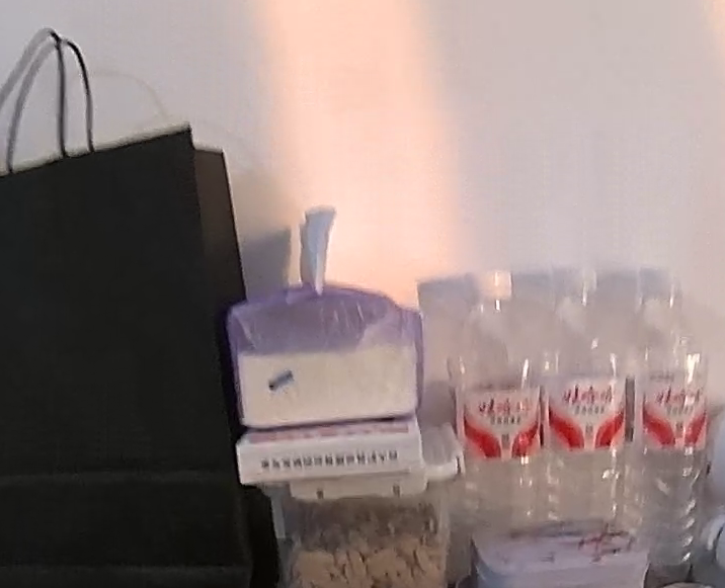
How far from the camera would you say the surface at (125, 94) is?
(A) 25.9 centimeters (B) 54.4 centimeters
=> (B) 54.4 centimeters
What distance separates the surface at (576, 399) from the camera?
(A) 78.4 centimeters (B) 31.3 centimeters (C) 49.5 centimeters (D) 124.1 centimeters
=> (C) 49.5 centimeters
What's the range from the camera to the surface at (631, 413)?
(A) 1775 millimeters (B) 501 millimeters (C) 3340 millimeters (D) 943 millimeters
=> (B) 501 millimeters
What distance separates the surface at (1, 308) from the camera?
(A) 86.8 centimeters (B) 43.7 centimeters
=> (B) 43.7 centimeters
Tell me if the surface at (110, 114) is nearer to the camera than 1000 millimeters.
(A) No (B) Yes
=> (B) Yes
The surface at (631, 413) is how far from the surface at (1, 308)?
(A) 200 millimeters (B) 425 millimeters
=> (B) 425 millimeters
